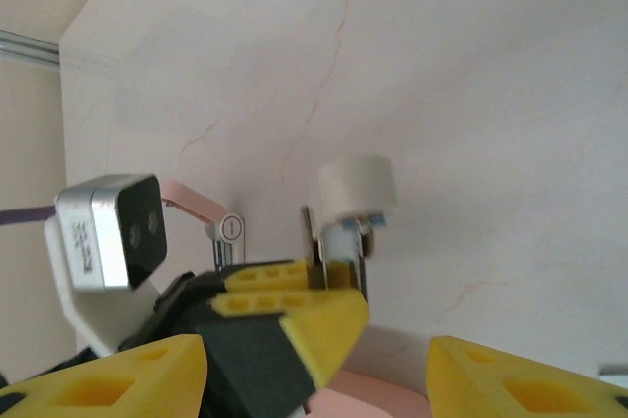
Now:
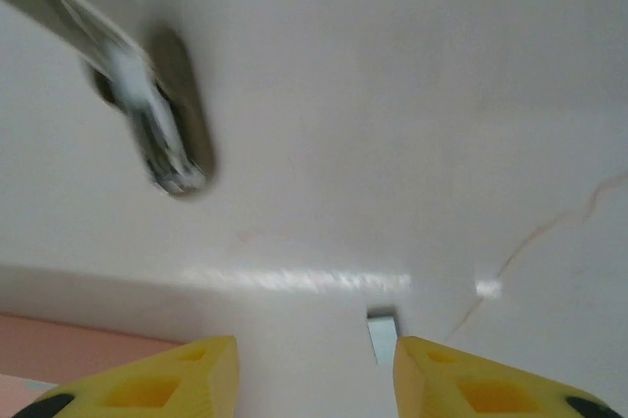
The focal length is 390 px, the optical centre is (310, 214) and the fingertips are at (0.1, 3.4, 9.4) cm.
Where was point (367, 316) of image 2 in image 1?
[600, 372]
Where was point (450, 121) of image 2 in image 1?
out of view
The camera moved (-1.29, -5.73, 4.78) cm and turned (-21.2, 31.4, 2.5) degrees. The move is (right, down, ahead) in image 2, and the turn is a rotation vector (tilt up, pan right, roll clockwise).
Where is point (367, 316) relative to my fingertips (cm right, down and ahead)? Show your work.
In image 1: (600, 372)
Lens distortion: small
Without the rotation = (600, 372) rotated by (21.2, -31.4, -2.5) degrees = (339, 197)
Parallax in y = 197 - 316 = -119 px
Pixels from centre = 197 - 214 = -17 px
Depth = (focal length · move down - pixels from centre · move ahead) / parallax = (390 · (-5.73) - (-17) · 4.78) / (-119) = (-2234.7 - (-81.26)) / (-119) = -2153.44 / (-119) = 18.1 cm
Right of the camera = (x - centre x) · depth / focal length = (367 - 310) · 18.1 / 390 = 2.6 cm
Down from the camera = (y - centre y) · depth / focal length = (316 - 214) · 18.1 / 390 = 4.7 cm
From the fingertips = (right, down, depth) - fingertips = (2.6, 4.7, 18.1) - (0.1, 3.4, 9.4) = (2.5, 1.3, 8.7) cm
Would closing now pinch that exact spot? no
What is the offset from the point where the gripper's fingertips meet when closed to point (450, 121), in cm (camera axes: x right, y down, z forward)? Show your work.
In image 1: out of view, so can't triangulate
Depth by eye ≈ 14.0 cm
Right of the camera = (x - centre x) · depth / focal length = (450 - 310) · 14.0 / 390 = 5.0 cm
Down from the camera = (y - centre y) · depth / focal length = (121 - 214) · 14.0 / 390 = -3.3 cm
From the fingertips = (right, down, depth) - fingertips = (5.0, -3.3, 14.0) - (0.1, 3.4, 9.4) = (4.9, -6.7, 4.6) cm
Would closing now pinch that exact spot? no
